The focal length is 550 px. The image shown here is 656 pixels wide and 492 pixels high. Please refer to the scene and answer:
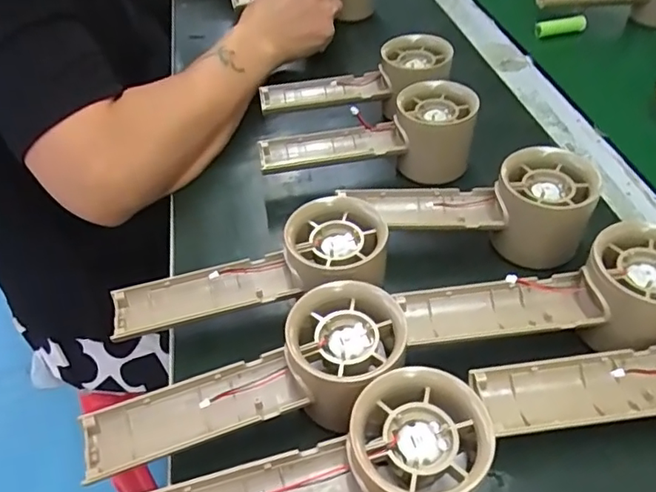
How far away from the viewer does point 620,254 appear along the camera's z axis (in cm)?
28.8

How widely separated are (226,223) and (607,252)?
266 millimetres

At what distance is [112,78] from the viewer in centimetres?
39.6

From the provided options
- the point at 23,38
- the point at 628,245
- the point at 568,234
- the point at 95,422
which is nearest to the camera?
the point at 95,422

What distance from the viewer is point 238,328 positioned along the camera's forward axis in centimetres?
33.0

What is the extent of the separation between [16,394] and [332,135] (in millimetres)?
1210

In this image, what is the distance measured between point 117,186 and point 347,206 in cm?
16.2

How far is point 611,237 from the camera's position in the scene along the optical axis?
29.0 cm

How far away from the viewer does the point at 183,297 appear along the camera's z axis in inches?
12.59

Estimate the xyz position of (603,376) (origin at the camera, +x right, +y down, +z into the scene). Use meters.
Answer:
(0.133, 0.063, 0.264)

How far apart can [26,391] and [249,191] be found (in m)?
1.15

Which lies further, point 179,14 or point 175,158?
point 179,14

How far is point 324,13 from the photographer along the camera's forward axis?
509 millimetres

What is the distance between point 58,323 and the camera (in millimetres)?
661

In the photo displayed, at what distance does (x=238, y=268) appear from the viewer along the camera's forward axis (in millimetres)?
318

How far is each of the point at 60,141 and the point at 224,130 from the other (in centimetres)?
13.0

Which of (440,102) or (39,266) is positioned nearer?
(440,102)

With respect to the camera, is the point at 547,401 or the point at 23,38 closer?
the point at 547,401

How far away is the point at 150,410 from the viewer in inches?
10.37

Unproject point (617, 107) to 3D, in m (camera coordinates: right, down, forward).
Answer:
(0.342, -0.164, 0.645)

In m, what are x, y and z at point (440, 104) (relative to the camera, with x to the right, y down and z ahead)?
(0.082, -0.103, 0.398)

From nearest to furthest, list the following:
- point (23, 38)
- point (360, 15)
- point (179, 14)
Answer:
1. point (23, 38)
2. point (360, 15)
3. point (179, 14)

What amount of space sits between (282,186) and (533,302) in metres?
0.20
